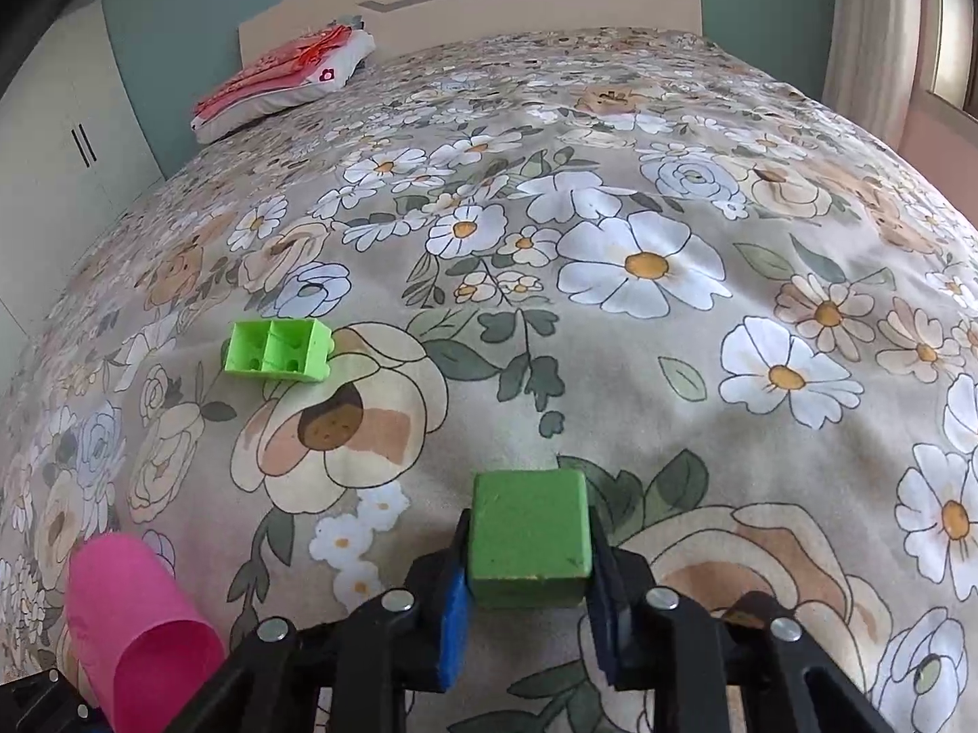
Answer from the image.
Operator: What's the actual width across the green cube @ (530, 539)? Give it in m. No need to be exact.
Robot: 0.03 m
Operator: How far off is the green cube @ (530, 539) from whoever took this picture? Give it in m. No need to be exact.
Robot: 0.09 m
